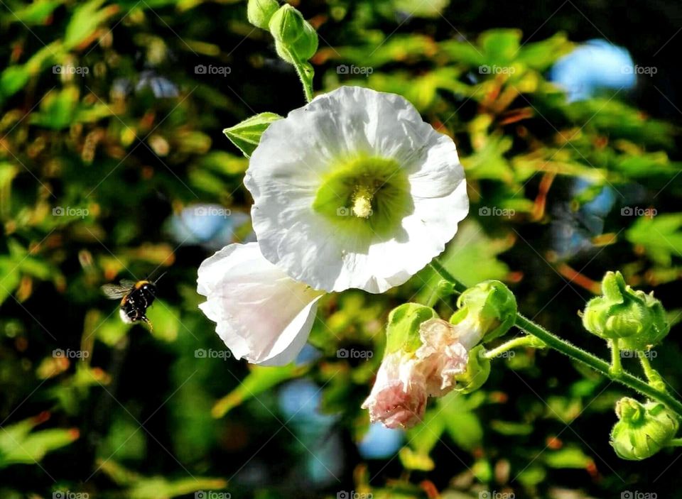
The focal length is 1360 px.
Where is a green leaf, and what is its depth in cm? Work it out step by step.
Position in the image: (256, 385)
Endpoints: (211, 411), (305, 366)
Apparent span = √((305 − 211)² + (411 − 366)²) = 104 px
Real span ≈ 5.7 cm
Depth = focal length × real span / apparent span = 1360 × 5.7 / 104 = 74.5 cm
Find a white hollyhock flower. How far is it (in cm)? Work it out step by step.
Position in the image: (355, 191)
Endpoints: (255, 197), (464, 184)
Apparent span = √((464 − 255)² + (197 − 184)²) = 209 px
Real span ≈ 8.0 cm
Depth = focal length × real span / apparent span = 1360 × 8.0 / 209 = 52.1 cm
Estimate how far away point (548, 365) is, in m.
0.761
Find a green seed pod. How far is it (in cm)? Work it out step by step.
Position in the image: (625, 315)
Endpoints: (592, 299), (666, 334)
Apparent span = √((666 − 592)² + (334 − 299)²) = 82 px
Real span ≈ 3.2 cm
Depth = focal length × real span / apparent span = 1360 × 3.2 / 82 = 53.1 cm
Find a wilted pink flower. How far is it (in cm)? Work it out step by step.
Position in the image: (420, 373)
Endpoints: (372, 421), (469, 324)
Apparent span = √((469 − 372)² + (421 − 324)²) = 137 px
Real span ≈ 5.1 cm
Depth = focal length × real span / apparent span = 1360 × 5.1 / 137 = 50.6 cm
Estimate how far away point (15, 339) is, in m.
0.821
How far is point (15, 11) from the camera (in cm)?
82.8
